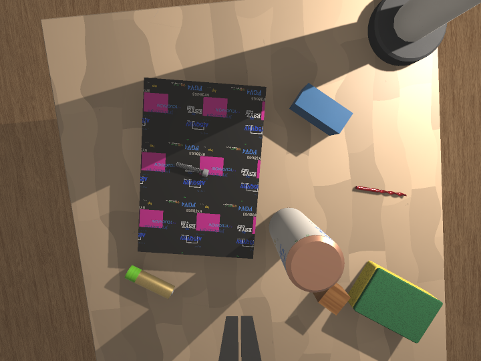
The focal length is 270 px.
Q1. For the gripper to line up with the book seen at (x=200, y=142), what vertical move in the gripper frame is needed?
(A) down by 8 cm
(B) up by 8 cm
A1. B

Q2. Estimate the straight-line distance from the gripper tips to the can seen at (x=306, y=251).
(A) 22 cm
(B) 14 cm
(C) 34 cm
(D) 53 cm
A2. B

Q3. Which horizontal and vertical shift centers the end effector on the block seen at (x=321, y=110)?
(A) right by 10 cm and up by 12 cm
(B) left by 10 cm and down by 12 cm
(C) right by 10 cm and down by 12 cm
(D) left by 10 cm and up by 12 cm
A3. A

Q4. Quick one: fingertip distance to the sponge seen at (x=393, y=302)?
(A) 66 cm
(B) 33 cm
A4. B

Q5. Work out how far the gripper fingertips are from the drill bit seen at (x=379, y=190).
(A) 16 cm
(B) 32 cm
A5. B

Q6. How much approach distance remains between the fingertips and the book seen at (x=200, y=142)?
(A) 11 cm
(B) 114 cm
(C) 52 cm
(D) 24 cm
A6. D

Q7. Exercise: find the lateral displacement from the fingertips to the block seen at (x=333, y=298).
(A) left by 12 cm
(B) right by 12 cm
A7. B

